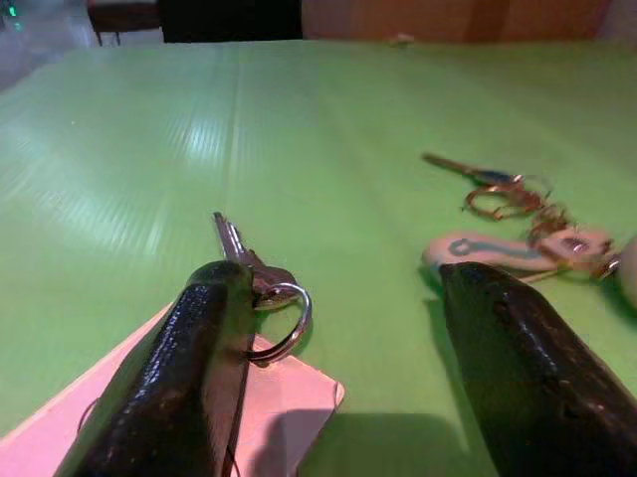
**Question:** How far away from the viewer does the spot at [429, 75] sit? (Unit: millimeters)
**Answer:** Around 349 mm

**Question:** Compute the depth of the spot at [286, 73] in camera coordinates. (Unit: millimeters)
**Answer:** Around 340 mm

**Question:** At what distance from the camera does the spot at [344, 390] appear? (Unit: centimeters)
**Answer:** Around 9.7 cm

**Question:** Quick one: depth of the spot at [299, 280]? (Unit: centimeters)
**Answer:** Around 12.8 cm

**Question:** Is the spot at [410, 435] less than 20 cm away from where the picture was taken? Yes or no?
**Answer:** Yes

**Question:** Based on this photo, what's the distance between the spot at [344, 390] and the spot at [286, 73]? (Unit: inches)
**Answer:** Around 11.9 in

